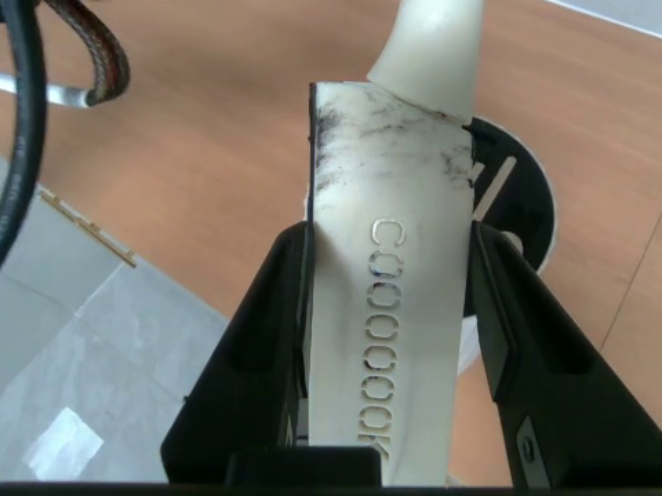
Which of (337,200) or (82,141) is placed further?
(82,141)

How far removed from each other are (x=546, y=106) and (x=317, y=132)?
0.523m

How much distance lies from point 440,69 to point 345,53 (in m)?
0.575

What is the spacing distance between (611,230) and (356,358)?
17.18 inches

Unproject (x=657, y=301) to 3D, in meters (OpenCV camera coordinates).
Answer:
(0.315, 0.051, 0.412)

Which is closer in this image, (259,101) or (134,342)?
(259,101)

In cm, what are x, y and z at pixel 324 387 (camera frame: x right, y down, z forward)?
(-0.2, 4.1, 13.1)

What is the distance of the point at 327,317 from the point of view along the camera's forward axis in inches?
5.00

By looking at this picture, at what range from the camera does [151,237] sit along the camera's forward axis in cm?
53.1

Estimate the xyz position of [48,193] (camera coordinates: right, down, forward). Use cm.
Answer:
(-35.1, -6.8, 58.1)

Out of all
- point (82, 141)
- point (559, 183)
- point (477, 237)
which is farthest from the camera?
point (82, 141)

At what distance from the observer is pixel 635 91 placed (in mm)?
538

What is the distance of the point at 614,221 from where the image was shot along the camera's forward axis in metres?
0.457

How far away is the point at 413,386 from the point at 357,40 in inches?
24.59

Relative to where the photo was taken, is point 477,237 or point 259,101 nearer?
point 477,237

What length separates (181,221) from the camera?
536 mm

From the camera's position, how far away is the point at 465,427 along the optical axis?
0.380 meters

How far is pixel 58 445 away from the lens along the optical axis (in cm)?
119.4

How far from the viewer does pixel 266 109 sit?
60.6 cm

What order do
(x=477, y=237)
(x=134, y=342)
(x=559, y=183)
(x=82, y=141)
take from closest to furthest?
(x=477, y=237) < (x=559, y=183) < (x=82, y=141) < (x=134, y=342)

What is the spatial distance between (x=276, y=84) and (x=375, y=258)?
0.561 m

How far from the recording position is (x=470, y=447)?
1.225 ft
